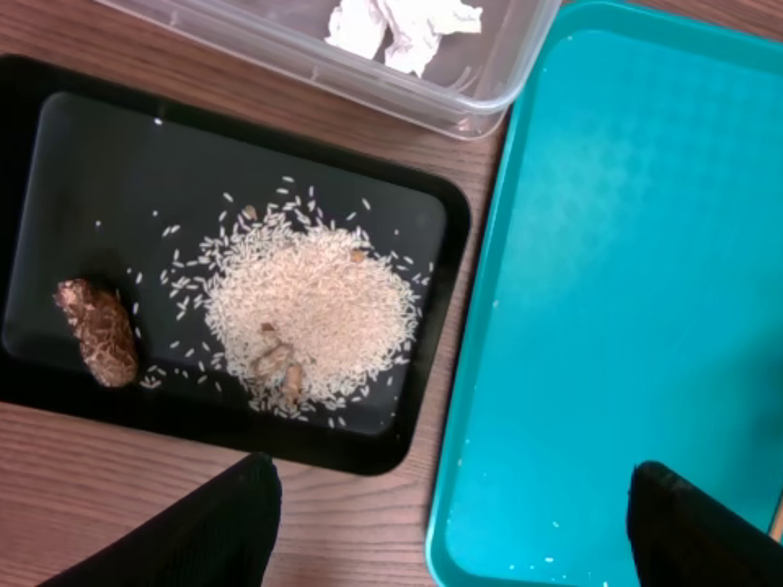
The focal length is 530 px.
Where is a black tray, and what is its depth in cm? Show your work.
Position in the image: (87, 154)
Edges: (145, 427), (230, 119)
Apparent size = sqrt((230 - 145)**2 + (427 - 119)**2) = 320 px
Physical size ~ 19.8 cm
Distance = focal length * physical size / apparent size = 530 * 19.8 / 320 = 32.8 cm
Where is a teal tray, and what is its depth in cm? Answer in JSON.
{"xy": [725, 160], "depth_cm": 36.0}
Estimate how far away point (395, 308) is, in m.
0.346
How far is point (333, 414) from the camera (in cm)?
35.2
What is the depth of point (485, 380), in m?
0.364
